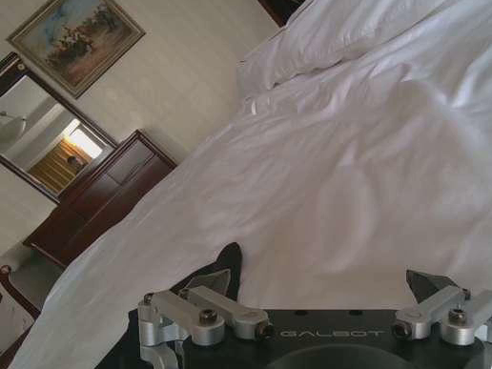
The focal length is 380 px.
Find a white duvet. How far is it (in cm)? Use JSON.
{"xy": [420, 127], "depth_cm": 31.1}
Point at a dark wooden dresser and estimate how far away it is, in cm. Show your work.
Location: (105, 193)
Opposite edges: (43, 253), (154, 144)
Size in the image = √((154 - 43)² + (253 - 144)²) = 156 px
True size ≈ 112.5 cm
Distance from the camera = focal length · true size / size in the image = 380 · 112.5 / 156 = 274.0 cm
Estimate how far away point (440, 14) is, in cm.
48.6
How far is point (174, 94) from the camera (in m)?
3.24
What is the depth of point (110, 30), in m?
2.99
